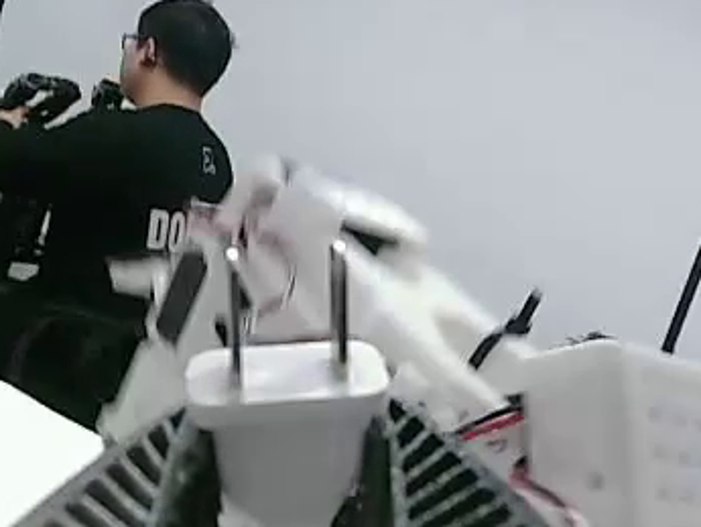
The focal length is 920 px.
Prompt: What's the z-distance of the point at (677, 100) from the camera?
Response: approximately 2.31 m

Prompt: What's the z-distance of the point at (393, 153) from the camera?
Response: approximately 2.51 m

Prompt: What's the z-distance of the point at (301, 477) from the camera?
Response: approximately 0.12 m

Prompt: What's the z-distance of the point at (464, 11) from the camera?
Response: approximately 2.47 m

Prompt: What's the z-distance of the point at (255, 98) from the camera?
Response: approximately 2.62 m

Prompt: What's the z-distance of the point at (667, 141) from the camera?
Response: approximately 2.32 m

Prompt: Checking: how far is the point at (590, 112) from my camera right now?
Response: approximately 2.37 m

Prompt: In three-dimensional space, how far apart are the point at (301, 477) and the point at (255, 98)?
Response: approximately 2.57 m

